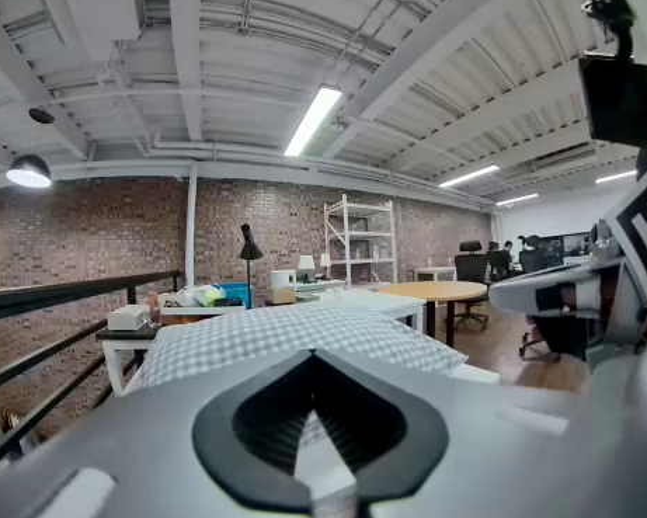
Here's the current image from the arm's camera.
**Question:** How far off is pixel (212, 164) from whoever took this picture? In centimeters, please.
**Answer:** 282.7 centimeters.

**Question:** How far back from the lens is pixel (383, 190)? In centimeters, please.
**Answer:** 419.7 centimeters.

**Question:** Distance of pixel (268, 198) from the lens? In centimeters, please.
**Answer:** 324.7 centimeters.

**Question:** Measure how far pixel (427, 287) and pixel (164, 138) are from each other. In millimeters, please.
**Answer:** 3935 millimeters.

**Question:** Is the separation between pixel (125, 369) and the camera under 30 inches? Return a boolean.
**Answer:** False

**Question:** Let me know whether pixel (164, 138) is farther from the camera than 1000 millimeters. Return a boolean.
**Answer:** True

